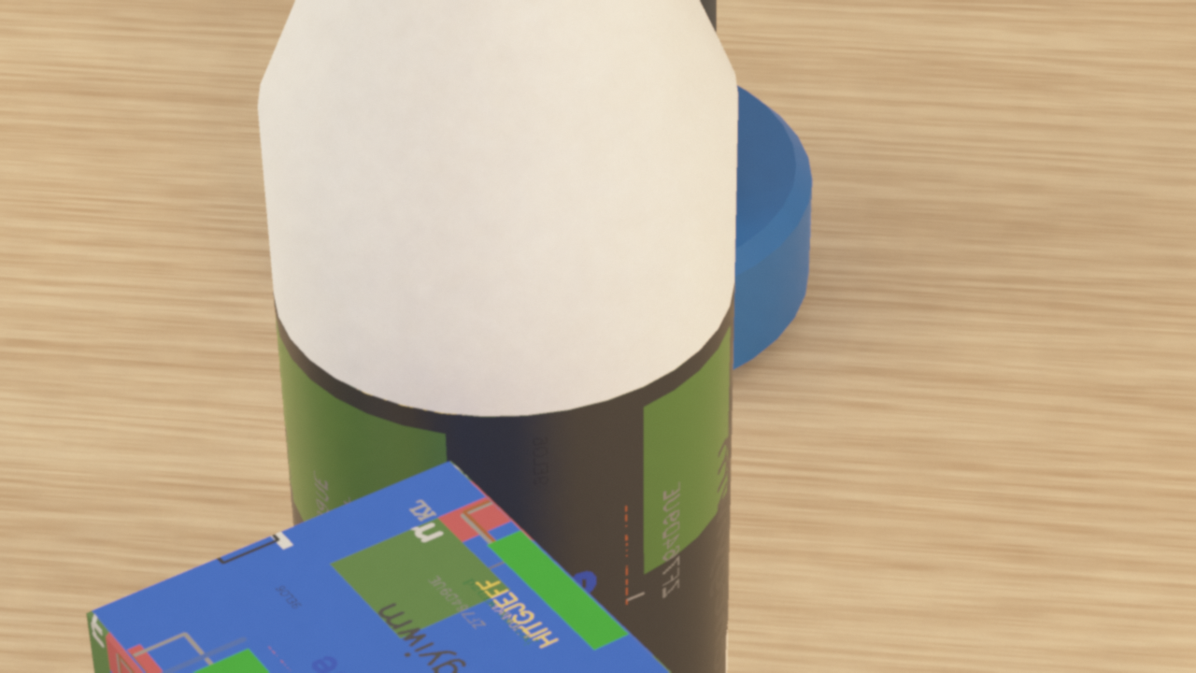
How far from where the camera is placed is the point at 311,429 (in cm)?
50.7

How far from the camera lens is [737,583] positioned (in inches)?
26.85

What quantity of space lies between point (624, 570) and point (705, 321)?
4.5 cm

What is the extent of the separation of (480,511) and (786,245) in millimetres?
304

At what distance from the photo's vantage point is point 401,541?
437 mm

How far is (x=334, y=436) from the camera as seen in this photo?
1.643 ft

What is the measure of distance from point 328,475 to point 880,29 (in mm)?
402

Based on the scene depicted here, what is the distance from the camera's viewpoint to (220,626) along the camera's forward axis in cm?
42.3

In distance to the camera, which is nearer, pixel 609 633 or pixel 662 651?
pixel 609 633

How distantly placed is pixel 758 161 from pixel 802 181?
0.012 meters

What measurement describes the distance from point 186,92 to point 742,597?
0.257 metres

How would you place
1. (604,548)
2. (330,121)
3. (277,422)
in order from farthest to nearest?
(277,422) > (604,548) > (330,121)

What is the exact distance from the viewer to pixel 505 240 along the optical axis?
465mm

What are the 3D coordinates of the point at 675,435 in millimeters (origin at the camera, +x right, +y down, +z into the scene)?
(12, 16, 502)

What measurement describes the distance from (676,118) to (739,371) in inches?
10.88

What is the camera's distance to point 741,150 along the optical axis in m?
0.760

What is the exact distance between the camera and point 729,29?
34.48 inches

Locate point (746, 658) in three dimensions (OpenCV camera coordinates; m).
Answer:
(0.031, 0.068, 0.662)

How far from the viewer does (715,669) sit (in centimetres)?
54.8

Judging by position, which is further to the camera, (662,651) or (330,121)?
(662,651)

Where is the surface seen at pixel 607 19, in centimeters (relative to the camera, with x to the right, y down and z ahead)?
(0.1, -4.7, 46.3)

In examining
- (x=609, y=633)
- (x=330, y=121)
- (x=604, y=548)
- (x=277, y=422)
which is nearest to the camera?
(x=609, y=633)
